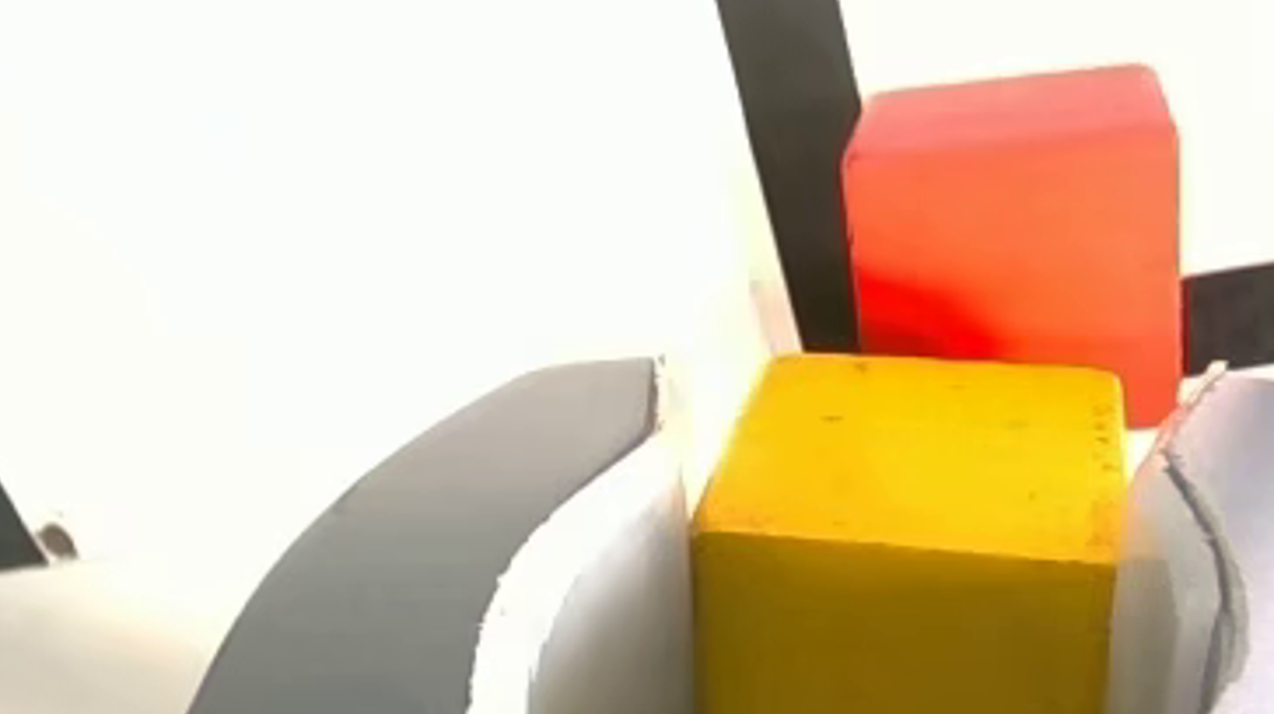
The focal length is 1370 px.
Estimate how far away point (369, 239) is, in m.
0.233
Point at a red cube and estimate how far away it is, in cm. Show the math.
Position in the image: (1009, 197)
Opposite edges: (853, 252), (1178, 245)
Span in pixels = sqrt((1178 - 853)^2 + (252 - 245)^2) = 325 px
Real span ≈ 3.9 cm
Depth = focal length * real span / span in pixels = 1370 * 3.9 / 325 = 16.4 cm
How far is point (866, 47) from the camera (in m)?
0.199
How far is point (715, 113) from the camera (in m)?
0.209
